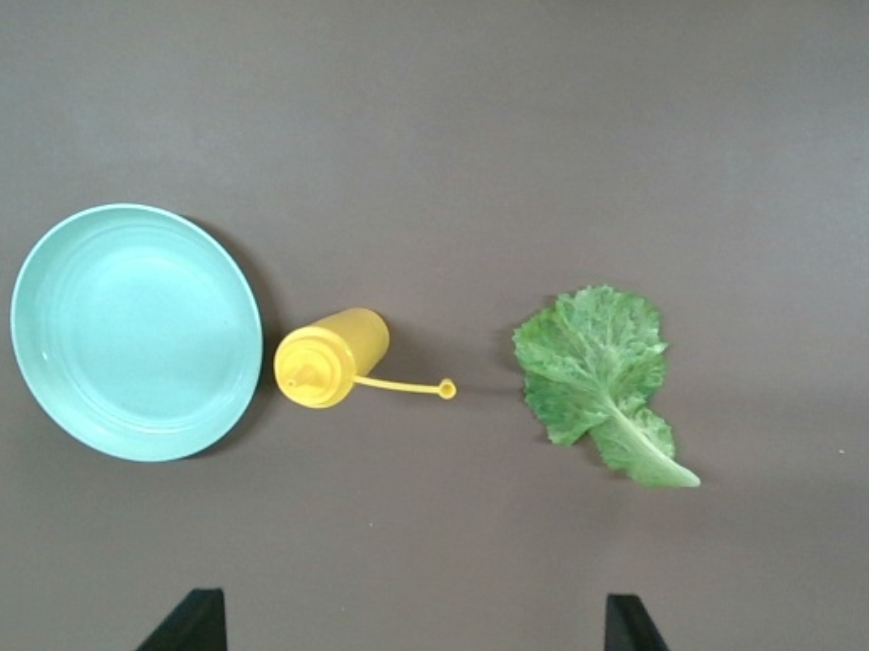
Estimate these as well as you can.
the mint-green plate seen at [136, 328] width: 19.9 centimetres
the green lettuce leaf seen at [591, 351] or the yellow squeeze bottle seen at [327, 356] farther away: the green lettuce leaf
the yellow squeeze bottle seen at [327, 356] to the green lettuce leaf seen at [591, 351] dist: 21.1 centimetres
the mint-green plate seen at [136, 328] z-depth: 51.5 centimetres
